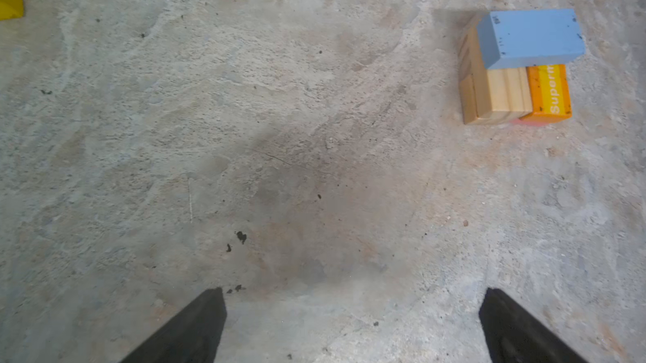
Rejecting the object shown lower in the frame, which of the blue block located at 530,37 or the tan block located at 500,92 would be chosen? The blue block
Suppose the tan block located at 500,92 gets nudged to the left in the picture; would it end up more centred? Yes
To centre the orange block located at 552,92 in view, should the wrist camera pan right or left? Right
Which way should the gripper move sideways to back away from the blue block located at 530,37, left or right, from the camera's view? Left
